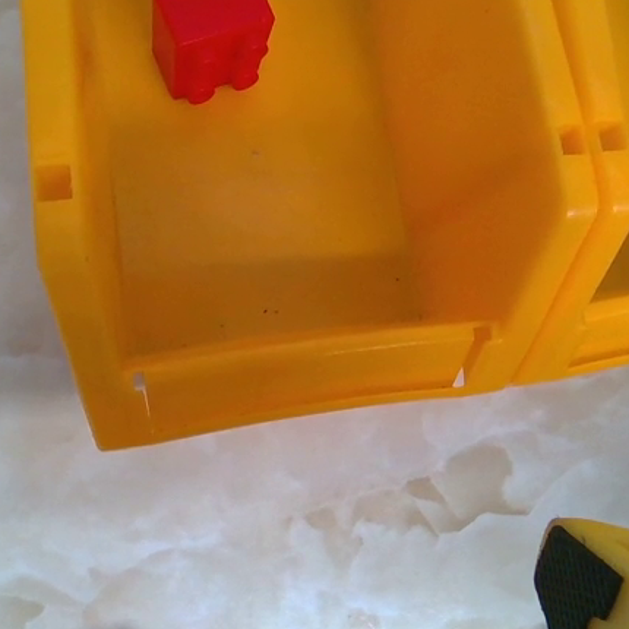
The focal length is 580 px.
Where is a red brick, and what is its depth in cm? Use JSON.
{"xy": [212, 35], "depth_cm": 16.7}
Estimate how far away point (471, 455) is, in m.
0.200
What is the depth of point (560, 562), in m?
0.088
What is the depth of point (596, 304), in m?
0.164
